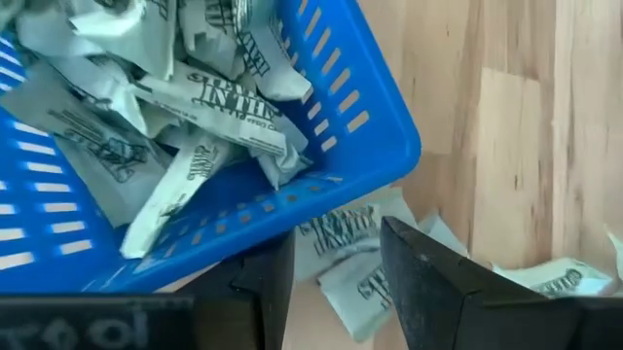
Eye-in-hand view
> For the gripper to line up with the blue basket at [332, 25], what vertical move in the tool frame is needed (centimeters)? Answer in JSON. Positive means down.
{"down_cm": -6.6}
> What two moves in the plane normal to the approach direction would put the TCP in line with the packet at [201, 156] (centimeters)? Answer in JSON. Positive means left and down.
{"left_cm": 4.9, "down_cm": -2.5}
> What forward distance along the approach axis separates the fingertips from the packet at [201, 156] (centimeters)? Answer in JSON.
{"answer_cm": 0.9}
> How far forward until the jaws are level with the blue basket (centimeters)? Answer in JSON.
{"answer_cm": 0.6}
